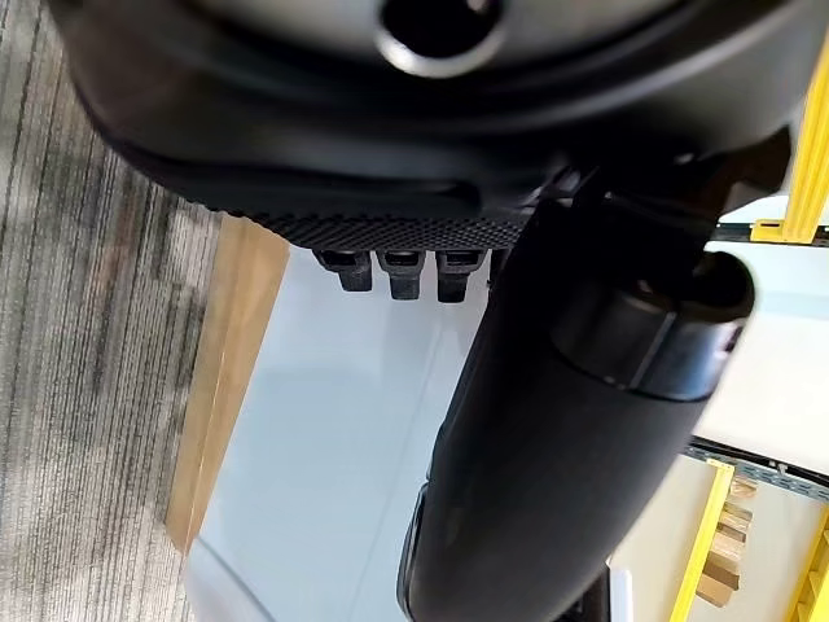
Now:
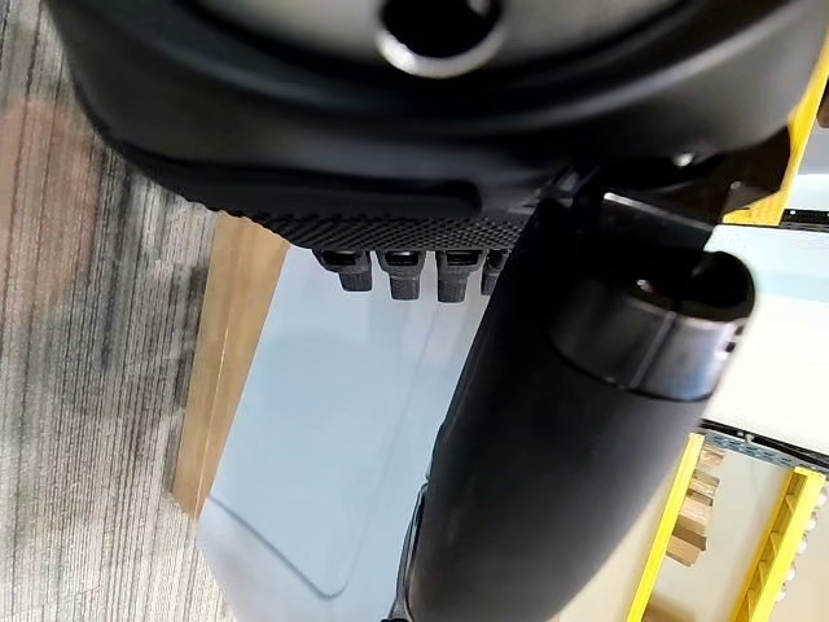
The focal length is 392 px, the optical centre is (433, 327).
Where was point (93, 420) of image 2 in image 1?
[83, 447]
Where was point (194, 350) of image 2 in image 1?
[192, 374]
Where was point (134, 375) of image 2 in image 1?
[127, 399]
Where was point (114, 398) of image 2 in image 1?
[105, 424]
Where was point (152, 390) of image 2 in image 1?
[146, 416]
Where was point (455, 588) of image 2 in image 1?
on the gripper
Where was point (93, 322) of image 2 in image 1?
[85, 343]
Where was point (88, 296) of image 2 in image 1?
[81, 316]
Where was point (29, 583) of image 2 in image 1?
[9, 620]
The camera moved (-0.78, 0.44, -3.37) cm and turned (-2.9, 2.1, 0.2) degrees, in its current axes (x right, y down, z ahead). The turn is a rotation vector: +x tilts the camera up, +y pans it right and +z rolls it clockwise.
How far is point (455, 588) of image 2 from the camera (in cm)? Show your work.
Match in image 1: it moves with the camera, so can't triangulate
Depth: about 8.8 cm
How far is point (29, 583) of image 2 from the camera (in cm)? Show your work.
Match in image 1: (9, 620)
Lens distortion: too large to triangulate
Depth: about 44.7 cm
